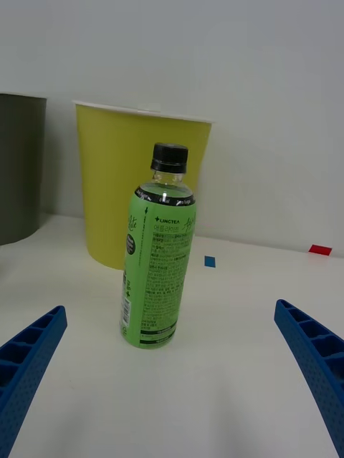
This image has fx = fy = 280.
(1) what's the real distance the green bottle at pixel column 161, row 220 to the gray bin at pixel column 21, row 124
In centimeters, please.
Solution: 29.8
(2) Give me the width of the green bottle, please. In centimeters, please.
Solution: 6.1
(3) What is the depth value of the green bottle, in centimeters?
Solution: 23.8
